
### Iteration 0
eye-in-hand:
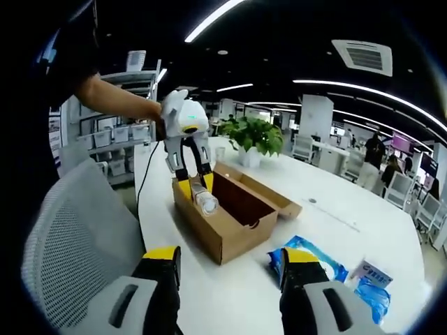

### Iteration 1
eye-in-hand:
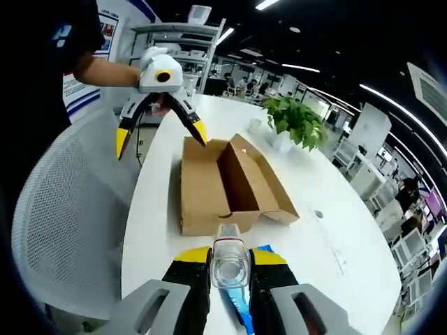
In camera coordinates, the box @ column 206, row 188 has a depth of 41.7 cm.
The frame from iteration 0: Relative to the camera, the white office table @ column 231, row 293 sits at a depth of 21.3 cm.
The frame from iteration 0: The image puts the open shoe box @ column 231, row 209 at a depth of 45.7 cm.
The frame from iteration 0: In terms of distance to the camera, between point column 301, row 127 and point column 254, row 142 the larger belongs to point column 301, row 127.
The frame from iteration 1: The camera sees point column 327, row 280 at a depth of 27.0 cm.
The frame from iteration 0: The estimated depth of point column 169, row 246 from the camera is 30.3 cm.
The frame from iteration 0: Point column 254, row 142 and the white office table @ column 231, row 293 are 70.2 cm apart.
